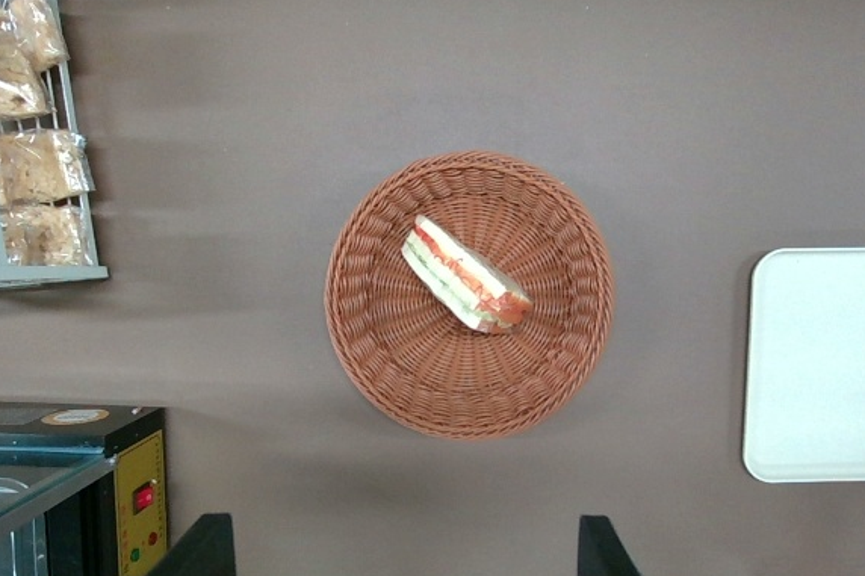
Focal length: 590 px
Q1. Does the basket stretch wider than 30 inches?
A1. no

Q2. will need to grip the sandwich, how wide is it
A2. 2.2 inches

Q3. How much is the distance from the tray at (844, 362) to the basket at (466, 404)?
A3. 16.9 inches

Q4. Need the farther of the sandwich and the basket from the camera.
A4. the basket

